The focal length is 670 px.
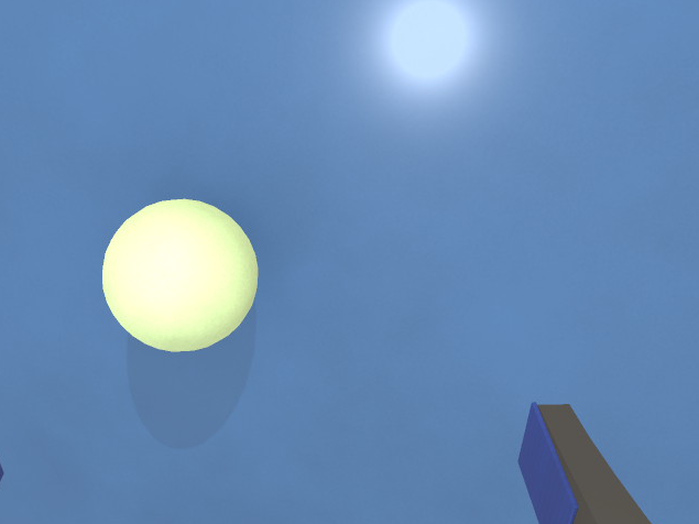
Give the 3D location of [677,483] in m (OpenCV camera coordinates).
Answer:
(0.099, 0.067, 0.208)

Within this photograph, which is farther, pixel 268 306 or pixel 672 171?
pixel 268 306

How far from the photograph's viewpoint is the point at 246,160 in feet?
0.64

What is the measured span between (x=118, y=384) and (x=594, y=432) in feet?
0.52

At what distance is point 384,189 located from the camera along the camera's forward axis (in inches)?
7.49

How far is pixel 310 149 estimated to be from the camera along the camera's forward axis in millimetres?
190

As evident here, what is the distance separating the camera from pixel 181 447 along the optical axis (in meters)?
0.24

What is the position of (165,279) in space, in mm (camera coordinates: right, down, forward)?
(-46, 4, 166)

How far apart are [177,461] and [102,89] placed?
133 mm

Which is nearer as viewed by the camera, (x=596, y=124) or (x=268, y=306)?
(x=596, y=124)

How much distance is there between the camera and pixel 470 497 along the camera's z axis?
8.82 inches

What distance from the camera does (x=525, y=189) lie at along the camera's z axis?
0.18m

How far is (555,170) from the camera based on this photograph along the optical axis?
0.590 ft

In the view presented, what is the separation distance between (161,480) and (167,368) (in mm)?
50

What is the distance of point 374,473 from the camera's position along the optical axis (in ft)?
0.75

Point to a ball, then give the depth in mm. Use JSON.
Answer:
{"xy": [179, 275], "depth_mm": 167}

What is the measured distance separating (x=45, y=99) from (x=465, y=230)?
0.13 metres
